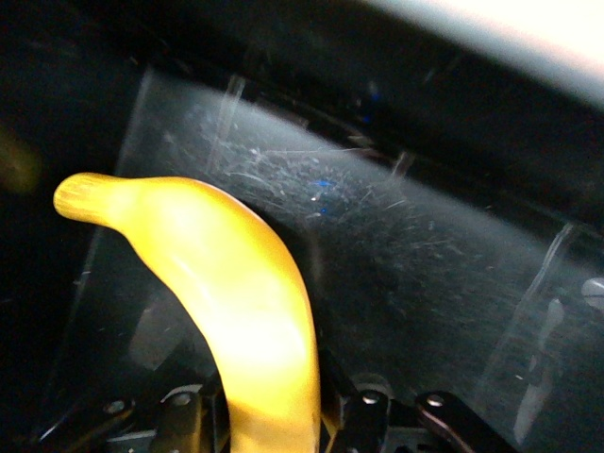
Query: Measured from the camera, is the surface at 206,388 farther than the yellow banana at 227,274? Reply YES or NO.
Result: YES
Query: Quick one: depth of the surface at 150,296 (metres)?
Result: 0.176 m
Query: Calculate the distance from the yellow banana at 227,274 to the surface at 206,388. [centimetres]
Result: 5.1 cm
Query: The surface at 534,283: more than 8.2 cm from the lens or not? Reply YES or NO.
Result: YES
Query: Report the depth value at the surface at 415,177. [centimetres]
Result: 15.4 cm
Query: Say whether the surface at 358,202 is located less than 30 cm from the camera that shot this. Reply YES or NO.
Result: YES
